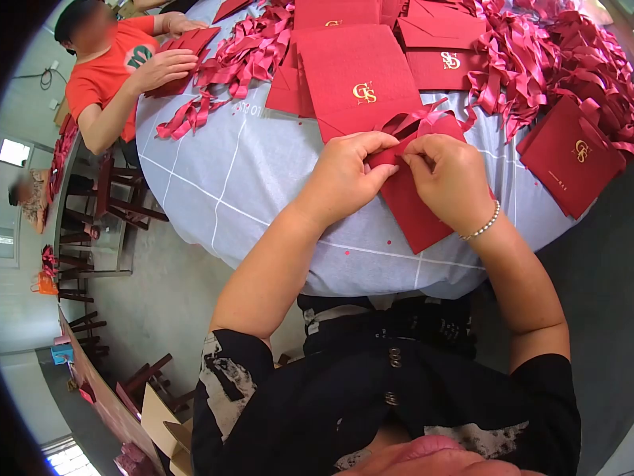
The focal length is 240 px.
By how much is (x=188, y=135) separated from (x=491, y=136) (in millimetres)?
530

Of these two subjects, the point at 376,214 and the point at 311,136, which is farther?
the point at 311,136

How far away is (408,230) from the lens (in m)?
0.289

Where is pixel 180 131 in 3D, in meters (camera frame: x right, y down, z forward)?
(-0.274, -0.203, 0.390)

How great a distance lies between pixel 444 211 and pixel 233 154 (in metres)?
0.321

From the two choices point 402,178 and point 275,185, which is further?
point 275,185

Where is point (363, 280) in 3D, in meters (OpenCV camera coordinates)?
(0.058, 0.054, 0.301)

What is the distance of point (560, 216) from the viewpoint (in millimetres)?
231

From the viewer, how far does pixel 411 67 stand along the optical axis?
279mm

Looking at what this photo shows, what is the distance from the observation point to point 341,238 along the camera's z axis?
0.309 m

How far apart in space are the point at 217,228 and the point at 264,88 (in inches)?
10.00

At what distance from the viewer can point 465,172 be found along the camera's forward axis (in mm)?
188

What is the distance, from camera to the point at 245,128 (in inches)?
14.30

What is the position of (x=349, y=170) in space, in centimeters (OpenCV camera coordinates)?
(3.0, -6.5, 22.6)

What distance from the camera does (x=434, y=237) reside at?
28.3 cm

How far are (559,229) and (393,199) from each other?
0.279 meters

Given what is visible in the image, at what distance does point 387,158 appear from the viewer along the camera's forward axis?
266mm

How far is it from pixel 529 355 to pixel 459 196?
211 mm

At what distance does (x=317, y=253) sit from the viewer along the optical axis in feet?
1.035

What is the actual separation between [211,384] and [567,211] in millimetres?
544

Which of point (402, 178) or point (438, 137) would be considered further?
point (402, 178)
